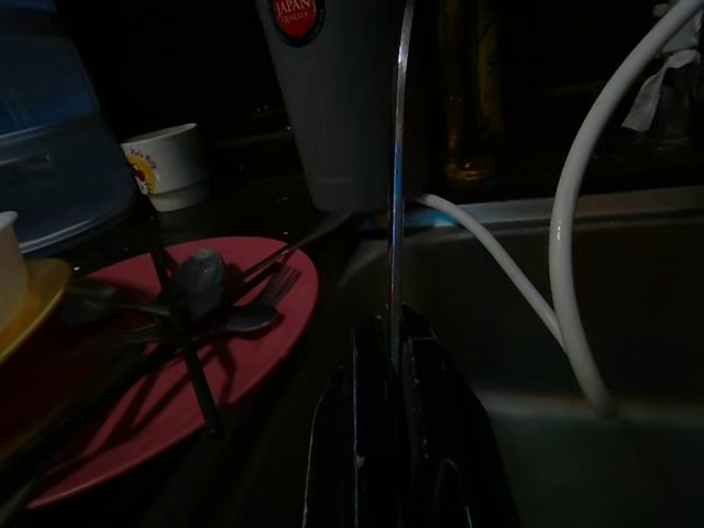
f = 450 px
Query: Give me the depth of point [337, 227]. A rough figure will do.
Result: 0.34 m
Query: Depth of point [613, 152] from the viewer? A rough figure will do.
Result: 0.36 m
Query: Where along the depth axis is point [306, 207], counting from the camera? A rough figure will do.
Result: 0.41 m
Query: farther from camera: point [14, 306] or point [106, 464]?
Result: Point [14, 306]
